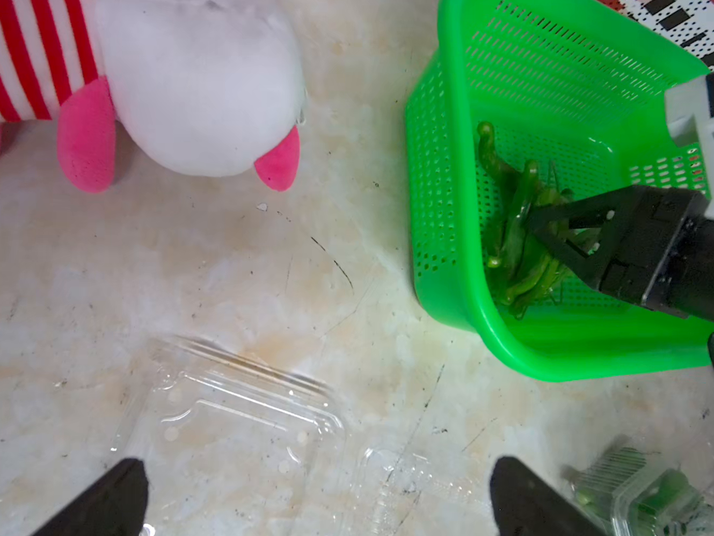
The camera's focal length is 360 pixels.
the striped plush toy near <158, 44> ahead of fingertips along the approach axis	13.4 cm.
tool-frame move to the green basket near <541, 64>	20.1 cm right; 9.7 cm up; 30.3 cm forward.
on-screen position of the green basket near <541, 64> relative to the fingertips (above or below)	Above.
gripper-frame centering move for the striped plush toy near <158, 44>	7.4 cm left; 10.1 cm up.
